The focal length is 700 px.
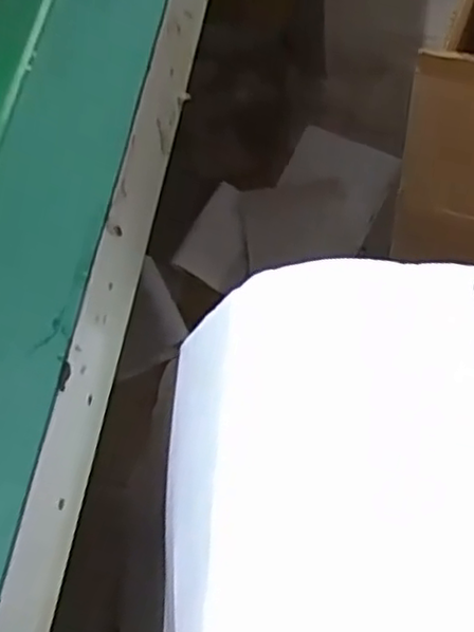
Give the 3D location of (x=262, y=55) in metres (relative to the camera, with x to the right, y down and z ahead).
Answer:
(0.047, -0.417, 1.144)

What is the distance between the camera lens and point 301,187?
1097mm

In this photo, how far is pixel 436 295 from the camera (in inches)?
11.14

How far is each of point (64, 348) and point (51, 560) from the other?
0.253 feet

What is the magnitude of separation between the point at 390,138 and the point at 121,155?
98.7 cm

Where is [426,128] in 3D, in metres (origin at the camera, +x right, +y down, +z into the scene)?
(0.163, -0.159, 0.585)

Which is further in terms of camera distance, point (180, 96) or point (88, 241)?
point (180, 96)

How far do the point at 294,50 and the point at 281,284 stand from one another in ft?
3.015

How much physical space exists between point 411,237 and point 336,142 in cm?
52.3

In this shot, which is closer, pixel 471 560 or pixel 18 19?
pixel 471 560

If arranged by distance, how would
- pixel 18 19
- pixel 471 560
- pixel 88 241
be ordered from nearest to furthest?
pixel 471 560 < pixel 88 241 < pixel 18 19

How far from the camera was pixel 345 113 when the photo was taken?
3.883 feet

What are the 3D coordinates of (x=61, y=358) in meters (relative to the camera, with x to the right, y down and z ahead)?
(-0.061, 0.016, 0.257)

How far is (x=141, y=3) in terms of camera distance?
0.335 meters

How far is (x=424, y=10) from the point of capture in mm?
1313

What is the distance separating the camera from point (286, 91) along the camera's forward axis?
1.157 metres

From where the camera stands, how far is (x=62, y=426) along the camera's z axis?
0.275 m

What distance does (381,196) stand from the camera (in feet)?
3.517

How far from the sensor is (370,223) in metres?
1.084

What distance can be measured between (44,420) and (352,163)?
0.948m

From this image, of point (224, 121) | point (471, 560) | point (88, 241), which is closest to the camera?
point (471, 560)

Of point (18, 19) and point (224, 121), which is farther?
point (224, 121)

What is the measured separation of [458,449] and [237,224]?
3.042ft
